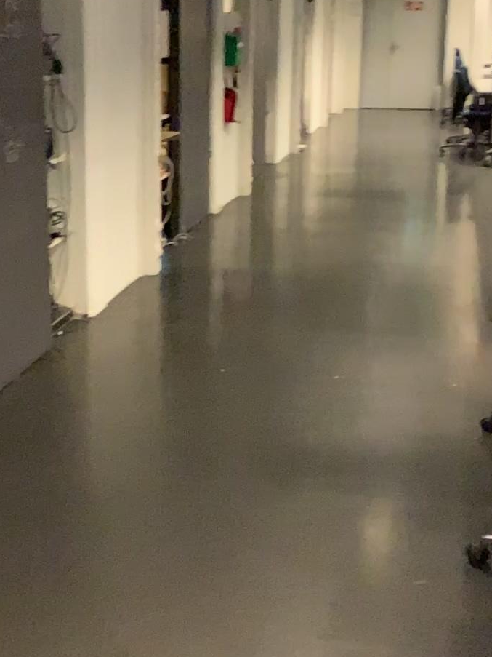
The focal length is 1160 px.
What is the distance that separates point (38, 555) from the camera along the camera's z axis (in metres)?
3.35

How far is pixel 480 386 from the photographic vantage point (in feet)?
16.0

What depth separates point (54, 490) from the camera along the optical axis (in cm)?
380

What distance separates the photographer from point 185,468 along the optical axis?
4.00 metres

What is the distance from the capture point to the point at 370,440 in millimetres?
4273

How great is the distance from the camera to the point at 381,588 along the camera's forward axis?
3.19m

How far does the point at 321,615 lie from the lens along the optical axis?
10.0ft

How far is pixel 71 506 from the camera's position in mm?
3683
